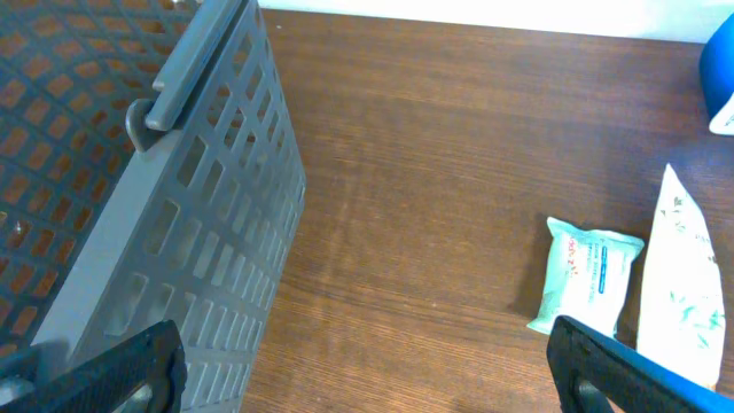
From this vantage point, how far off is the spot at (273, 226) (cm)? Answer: Around 34.5 centimetres
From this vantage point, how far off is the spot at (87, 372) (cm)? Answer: Around 6.6 centimetres
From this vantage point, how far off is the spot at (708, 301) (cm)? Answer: Around 30.8 centimetres
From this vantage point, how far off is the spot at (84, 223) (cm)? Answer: Around 40.7 centimetres
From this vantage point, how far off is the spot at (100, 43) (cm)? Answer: Around 34.3 centimetres
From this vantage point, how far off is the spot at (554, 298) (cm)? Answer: Around 34.1 centimetres
